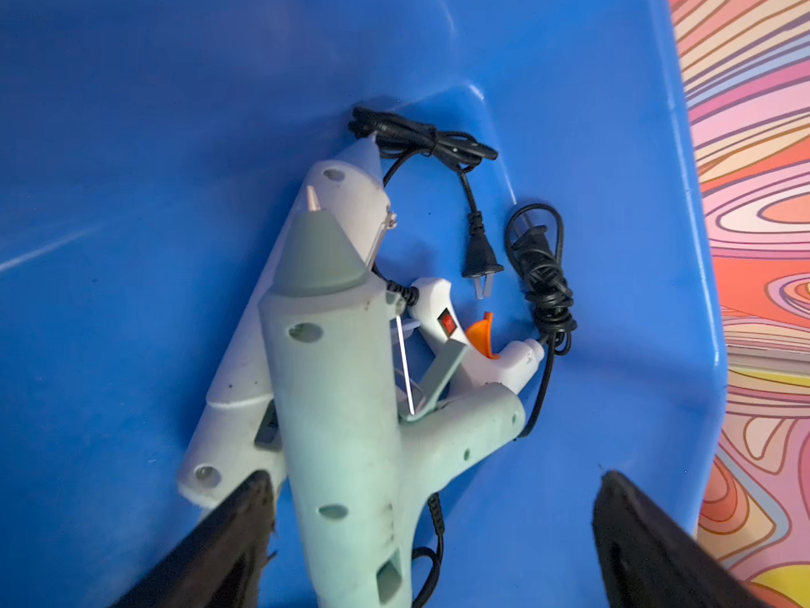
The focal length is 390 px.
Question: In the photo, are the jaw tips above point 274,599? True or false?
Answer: true

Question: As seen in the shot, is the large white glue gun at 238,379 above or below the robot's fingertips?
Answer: above

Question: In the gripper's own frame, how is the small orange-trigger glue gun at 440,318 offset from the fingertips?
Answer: right: 0.004 meters; down: 0.039 meters; forward: 0.134 meters

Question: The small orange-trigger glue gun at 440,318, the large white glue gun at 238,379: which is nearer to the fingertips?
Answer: large white glue gun

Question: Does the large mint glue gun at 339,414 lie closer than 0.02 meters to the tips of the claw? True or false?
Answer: false

